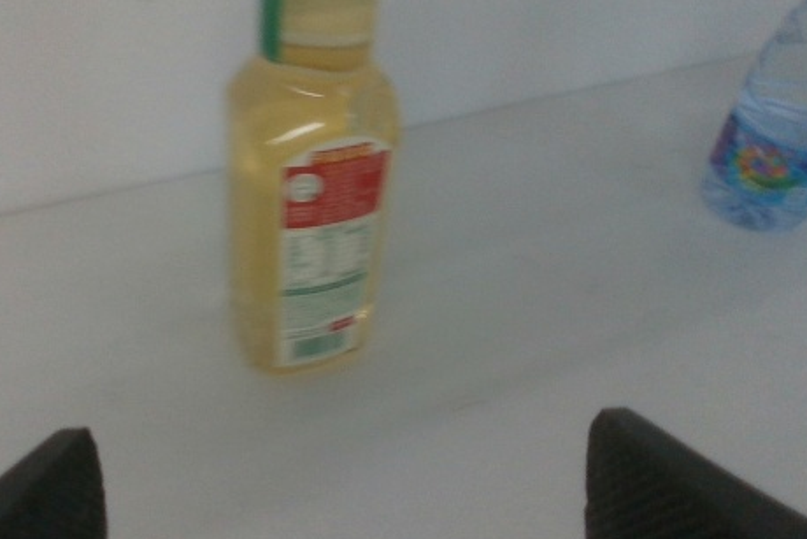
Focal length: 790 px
Operator: I need the approach-axis distance from the fingertips to the yellow-liquid bottle seen at (309, 186). (Unit: centimetres)
Robot: 19.0 centimetres forward.
Operator: Need the left-right offset of the yellow-liquid bottle seen at (309, 186) wrt the fingertips. (Unit: centimetres)
Robot: 1.0 centimetres to the left, approximately.
